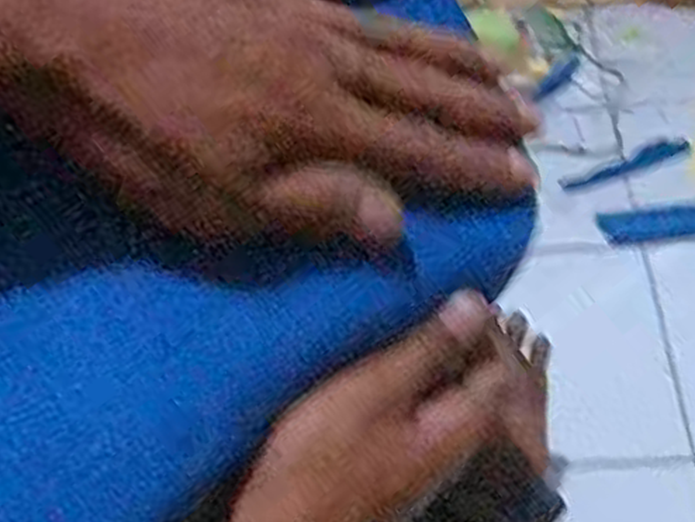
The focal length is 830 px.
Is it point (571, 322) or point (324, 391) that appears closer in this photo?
point (324, 391)

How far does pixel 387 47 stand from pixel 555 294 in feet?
2.03

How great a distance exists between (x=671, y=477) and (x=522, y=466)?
17.9cm

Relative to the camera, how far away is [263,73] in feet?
0.93

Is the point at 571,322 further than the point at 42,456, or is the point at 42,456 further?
the point at 571,322

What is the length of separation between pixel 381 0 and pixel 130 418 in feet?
0.61

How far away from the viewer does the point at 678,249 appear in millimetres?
911

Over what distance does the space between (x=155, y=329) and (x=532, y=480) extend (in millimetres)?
406

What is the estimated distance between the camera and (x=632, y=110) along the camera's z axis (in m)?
1.12

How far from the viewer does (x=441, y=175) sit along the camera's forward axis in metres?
0.30

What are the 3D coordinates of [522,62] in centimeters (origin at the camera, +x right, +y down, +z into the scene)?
(26.4, -29.3, 124.9)

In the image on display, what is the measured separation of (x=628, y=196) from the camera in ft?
3.25

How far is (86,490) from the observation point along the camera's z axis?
0.30 meters

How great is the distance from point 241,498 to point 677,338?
0.65m

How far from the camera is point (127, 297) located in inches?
11.65

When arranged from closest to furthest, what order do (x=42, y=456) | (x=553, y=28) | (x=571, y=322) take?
1. (x=42, y=456)
2. (x=571, y=322)
3. (x=553, y=28)

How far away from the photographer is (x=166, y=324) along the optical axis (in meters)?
0.30

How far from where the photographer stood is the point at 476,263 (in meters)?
0.32

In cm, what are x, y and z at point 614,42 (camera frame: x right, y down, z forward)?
(40.9, -33.1, 126.1)

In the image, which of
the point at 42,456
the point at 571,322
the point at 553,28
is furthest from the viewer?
the point at 553,28

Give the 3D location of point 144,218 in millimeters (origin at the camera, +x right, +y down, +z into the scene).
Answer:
(-64, -13, 287)

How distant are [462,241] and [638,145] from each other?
0.84 m
